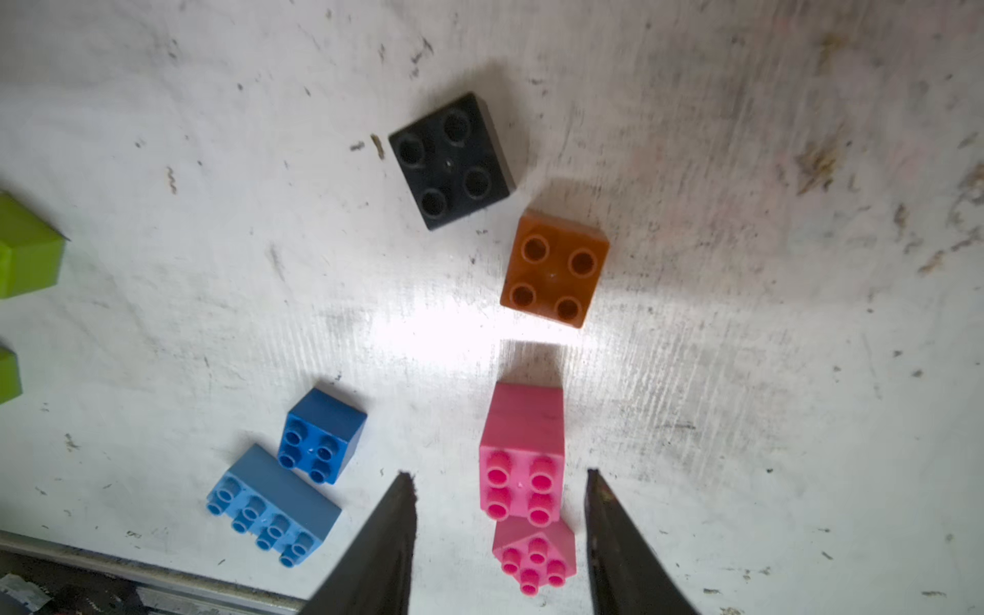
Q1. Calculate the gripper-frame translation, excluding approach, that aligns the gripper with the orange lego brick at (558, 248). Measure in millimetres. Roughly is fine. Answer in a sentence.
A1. The sideways and vertical offset from the gripper's axis to the orange lego brick at (558, 248) is 19 mm right and 50 mm up.

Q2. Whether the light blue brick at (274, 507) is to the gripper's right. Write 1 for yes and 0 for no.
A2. 0

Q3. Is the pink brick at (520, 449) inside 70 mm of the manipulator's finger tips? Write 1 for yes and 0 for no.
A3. 1

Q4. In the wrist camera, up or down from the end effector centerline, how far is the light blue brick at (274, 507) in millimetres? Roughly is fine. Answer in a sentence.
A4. Aligning the fingers with the light blue brick at (274, 507), as seen in the wrist camera, takes a vertical move of 91 mm down.

